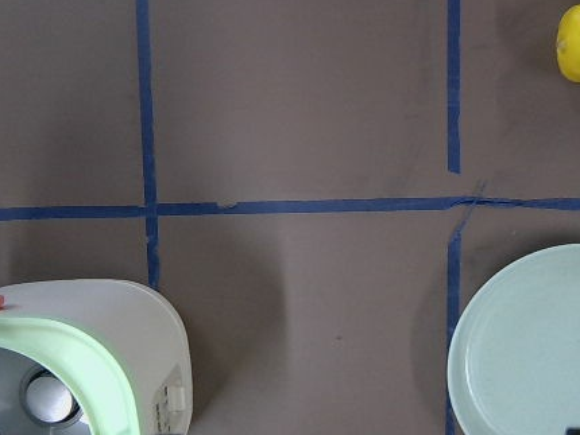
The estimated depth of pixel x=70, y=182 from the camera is 52.2cm.
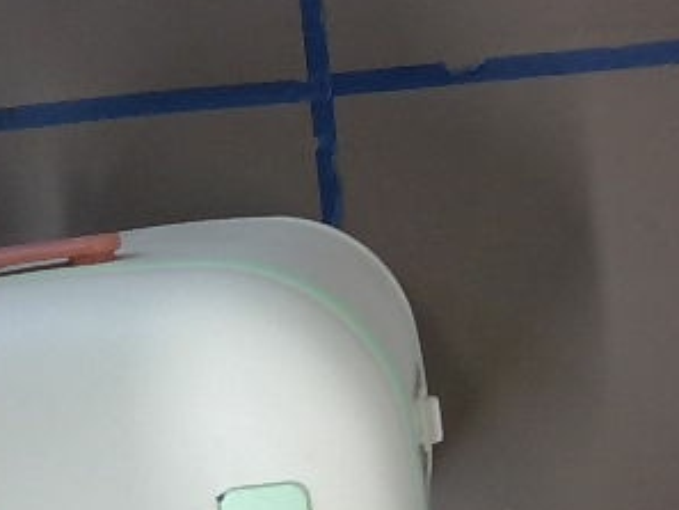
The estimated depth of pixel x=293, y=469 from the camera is 29.6cm.
